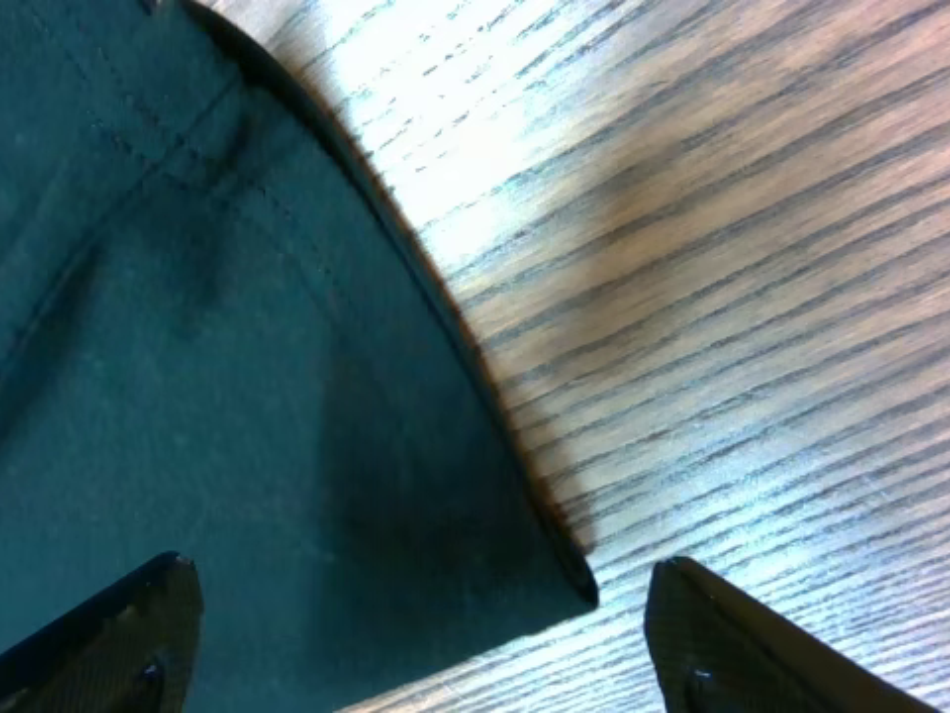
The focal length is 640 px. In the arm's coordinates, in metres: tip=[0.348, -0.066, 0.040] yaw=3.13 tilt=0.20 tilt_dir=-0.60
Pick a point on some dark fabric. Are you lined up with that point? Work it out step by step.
Dark fabric: at (135, 365)
Where the gripper would land: (459, 446)
Error right in the image: about -0.074 m
Error up in the image: about 0.014 m
Image right, in the arm's axes = (cos(yaw), sin(yaw)) = (cos(3.13), sin(3.13)) = (-1.000, 0.012)
Image up, in the arm's axes = (-sin(yaw), cos(yaw)) = (-0.012, -1.000)
Move = error right * image right + error up * image up = -0.074 * (-1.000, 0.012) + 0.014 * (-0.012, -1.000) = (0.074, -0.015) m
Goal = tip + move = (0.348, -0.066) + (0.074, -0.015) = (0.422, -0.081) m
Distance to move = sqrt(0.074^2 + (-0.015)^2) = 0.076 m
Lined up (within 0.02 m)? 0.076 >= 0.02, so no
